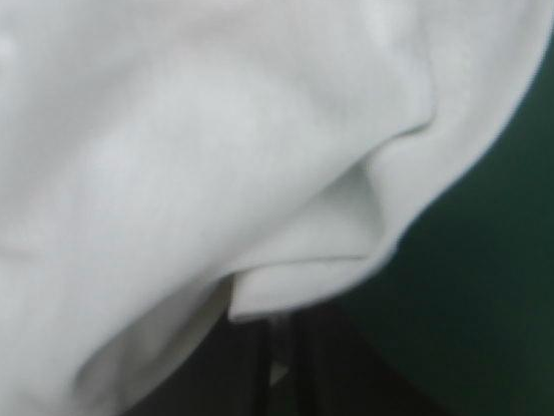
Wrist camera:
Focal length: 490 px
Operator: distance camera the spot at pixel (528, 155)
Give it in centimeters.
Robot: Close to 10.8 cm.
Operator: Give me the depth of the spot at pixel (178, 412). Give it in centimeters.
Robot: 6.7 cm, roughly.
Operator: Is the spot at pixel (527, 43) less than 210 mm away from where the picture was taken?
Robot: yes
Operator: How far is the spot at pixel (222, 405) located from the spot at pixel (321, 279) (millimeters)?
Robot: The distance is about 42 mm.
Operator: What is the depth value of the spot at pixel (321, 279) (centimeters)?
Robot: Estimated at 10.5 cm.
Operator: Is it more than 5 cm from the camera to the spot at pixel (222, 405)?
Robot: yes
